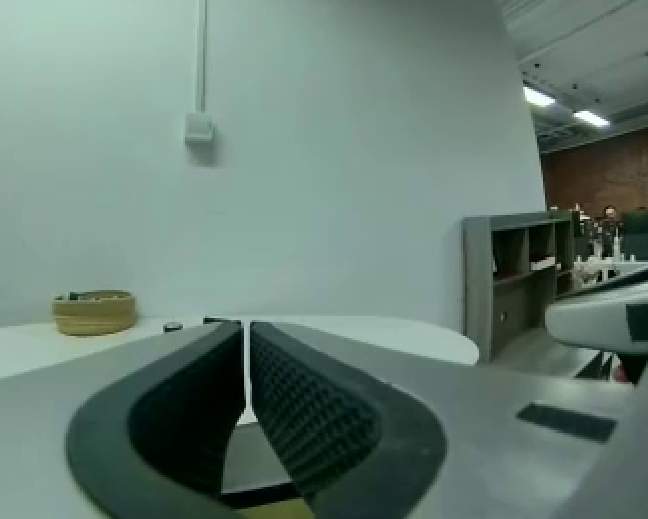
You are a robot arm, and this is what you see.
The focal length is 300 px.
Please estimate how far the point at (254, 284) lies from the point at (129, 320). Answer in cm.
roughly 39.4 cm
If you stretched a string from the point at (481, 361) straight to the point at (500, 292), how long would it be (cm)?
roughly 33.7 cm
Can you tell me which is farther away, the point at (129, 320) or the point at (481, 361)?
the point at (481, 361)
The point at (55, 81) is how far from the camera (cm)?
roughly 58.8 cm
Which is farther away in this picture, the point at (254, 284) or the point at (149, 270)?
the point at (254, 284)
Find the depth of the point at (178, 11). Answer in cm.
roughly 73.7 cm
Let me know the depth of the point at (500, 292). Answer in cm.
roughly 147.9 cm
